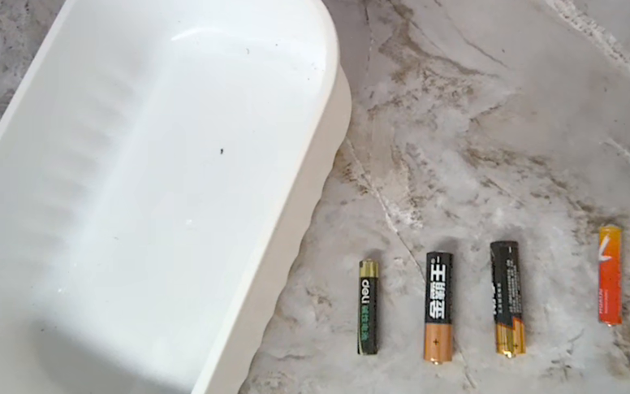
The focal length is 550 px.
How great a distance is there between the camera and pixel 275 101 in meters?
0.327

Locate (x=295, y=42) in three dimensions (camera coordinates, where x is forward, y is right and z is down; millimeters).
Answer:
(311, -10, -82)

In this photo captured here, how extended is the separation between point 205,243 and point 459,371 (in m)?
0.154

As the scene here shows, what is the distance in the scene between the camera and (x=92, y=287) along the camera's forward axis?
0.345m

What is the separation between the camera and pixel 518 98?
11.00 inches

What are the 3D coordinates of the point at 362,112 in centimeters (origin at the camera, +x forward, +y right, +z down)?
(31.0, 2.9, -4.6)

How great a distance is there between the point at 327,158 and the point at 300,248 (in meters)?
0.052

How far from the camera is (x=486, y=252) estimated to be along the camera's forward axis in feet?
0.889

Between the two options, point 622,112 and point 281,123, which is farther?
point 281,123

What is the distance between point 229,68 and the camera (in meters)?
0.343

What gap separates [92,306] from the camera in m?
0.342

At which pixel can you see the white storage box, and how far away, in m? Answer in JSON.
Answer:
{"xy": [134, 196], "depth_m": 0.349}

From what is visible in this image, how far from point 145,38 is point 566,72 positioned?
0.248 m

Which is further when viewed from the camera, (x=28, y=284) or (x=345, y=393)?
(x=28, y=284)

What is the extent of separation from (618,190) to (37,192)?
325 millimetres

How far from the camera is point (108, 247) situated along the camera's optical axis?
1.140ft

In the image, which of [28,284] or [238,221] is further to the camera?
[28,284]

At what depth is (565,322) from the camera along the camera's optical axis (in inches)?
9.89
